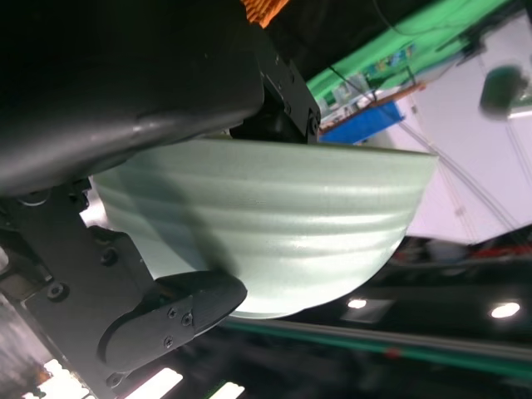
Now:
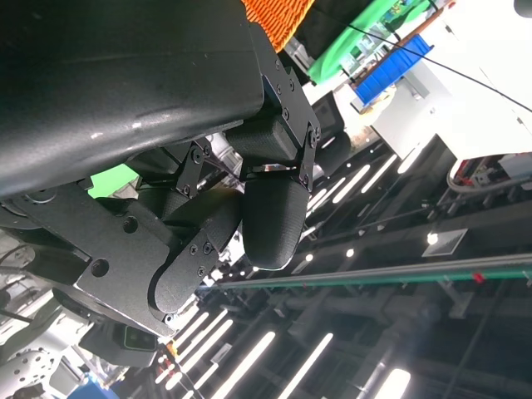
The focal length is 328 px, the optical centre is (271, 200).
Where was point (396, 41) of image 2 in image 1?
[372, 99]
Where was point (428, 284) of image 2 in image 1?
[344, 350]
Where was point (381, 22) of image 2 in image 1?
[363, 75]
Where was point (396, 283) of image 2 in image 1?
[313, 343]
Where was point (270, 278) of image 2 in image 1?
hidden
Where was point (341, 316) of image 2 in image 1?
[251, 367]
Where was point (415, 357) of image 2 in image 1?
out of view
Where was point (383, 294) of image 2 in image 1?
[299, 352]
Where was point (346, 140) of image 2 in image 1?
hidden
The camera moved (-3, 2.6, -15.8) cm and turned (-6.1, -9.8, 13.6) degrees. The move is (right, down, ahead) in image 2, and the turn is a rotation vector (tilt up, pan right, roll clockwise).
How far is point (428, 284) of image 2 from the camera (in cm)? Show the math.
Match in image 1: (344, 350)
Lens distortion: small
Corrected for the turn = (344, 350) rotated by (6.1, 9.8, -13.6) degrees = (432, 290)
Disparity in y = 290 - 284 = 6 px, too small to triangulate
Depth ≈ 442.0 cm
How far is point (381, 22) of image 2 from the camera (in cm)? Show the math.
Match in image 1: (363, 75)
Lens distortion: small
Corrected for the turn = (363, 75) rotated by (6.1, 9.8, -13.6) degrees = (392, -3)
Disparity in y = -3 - 22 = -25 px
Pixels from centre = -3 - 200 = -203 px
Depth = (focal length · move down - pixels from centre · move ahead) / disparity = (328 · 2.6 - (-203) · (-15.8)) / (-25) = (852.8 - 3207.4) / (-25) = -2354.6 / (-25) = 94.2 cm
